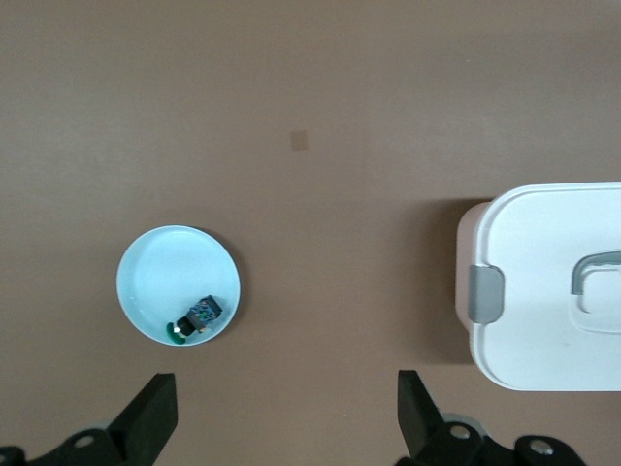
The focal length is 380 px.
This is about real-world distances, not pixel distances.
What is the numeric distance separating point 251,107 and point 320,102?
3.93 inches

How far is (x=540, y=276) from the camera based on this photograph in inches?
16.14

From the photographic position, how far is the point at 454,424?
10.8 centimetres

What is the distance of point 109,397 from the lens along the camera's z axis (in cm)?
60.6

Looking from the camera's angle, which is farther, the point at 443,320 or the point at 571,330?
the point at 443,320

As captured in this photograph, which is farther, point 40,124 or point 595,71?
point 40,124

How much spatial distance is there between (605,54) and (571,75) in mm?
50

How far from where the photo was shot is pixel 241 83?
54.0 cm

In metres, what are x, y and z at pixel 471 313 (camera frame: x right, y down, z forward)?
(0.177, 0.085, 0.421)

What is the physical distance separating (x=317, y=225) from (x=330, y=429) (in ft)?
1.078

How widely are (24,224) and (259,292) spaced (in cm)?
37.8

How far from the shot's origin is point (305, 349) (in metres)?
0.585

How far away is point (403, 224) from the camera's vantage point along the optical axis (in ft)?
1.827

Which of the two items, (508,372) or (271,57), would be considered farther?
(271,57)

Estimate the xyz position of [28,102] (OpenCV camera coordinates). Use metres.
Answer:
(-0.422, -0.200, 0.553)

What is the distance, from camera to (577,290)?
409mm

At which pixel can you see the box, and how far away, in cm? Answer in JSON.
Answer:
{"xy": [547, 287], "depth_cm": 41.1}

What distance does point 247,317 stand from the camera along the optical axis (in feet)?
1.910
